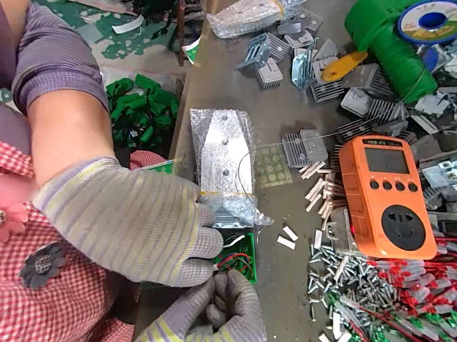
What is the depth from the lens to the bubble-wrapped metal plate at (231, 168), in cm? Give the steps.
Opposite edges: (220, 109), (247, 227)
Actual span across the line of sight ≈ 14.7 cm
Span in the image = √((247 − 220)² + (227 − 109)²) = 121 px
Focal length ≈ 200 px
Distance from the camera = focal length × actual span ÷ span in the image = 200 × 14.7 ÷ 121 = 24.3 cm
